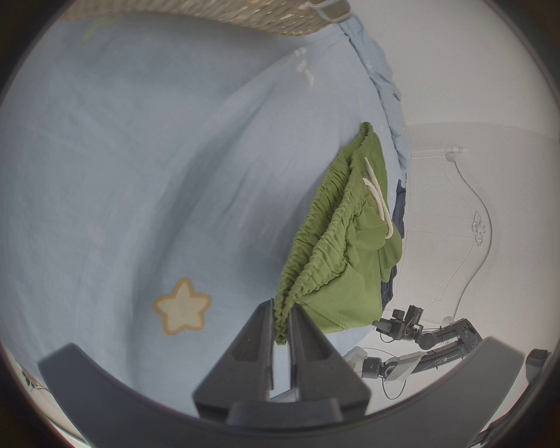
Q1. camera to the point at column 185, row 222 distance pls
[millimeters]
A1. 73 mm.

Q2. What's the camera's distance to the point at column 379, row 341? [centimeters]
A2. 64.4 cm.

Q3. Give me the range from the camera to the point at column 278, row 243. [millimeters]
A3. 121 mm.

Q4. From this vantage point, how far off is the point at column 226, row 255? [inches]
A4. 3.6 in.

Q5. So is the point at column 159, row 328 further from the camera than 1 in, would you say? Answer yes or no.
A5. Yes.

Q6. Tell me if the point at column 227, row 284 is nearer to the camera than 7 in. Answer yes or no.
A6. Yes.

